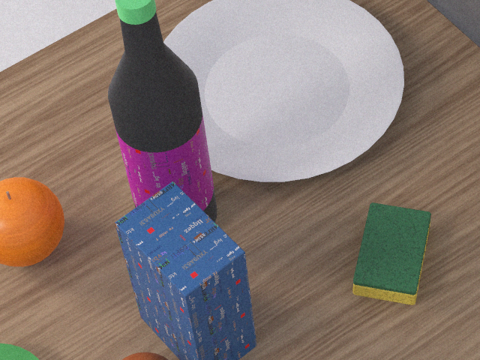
Input: What's the camera's distance to the sponge located at (391,253)?
Output: About 112.6 centimetres from the camera.
Input: At what distance from the camera does the box located at (187,277) appear?
Output: Roughly 97.1 centimetres.
Input: Which has the larger distance to the camera, the bottle located at (158,112) or the plate located at (289,84)?
Output: The farther one is the plate.
Input: Say the depth of pixel (193,233).
Output: 99.4 centimetres, roughly.
Input: Distance of the bottle located at (158,112) relative to pixel (223,120)?
Output: I get 24.1 centimetres.
Input: For the log: distance between the sponge located at (391,253) and the box located at (187,277)?
Output: roughly 23.6 centimetres
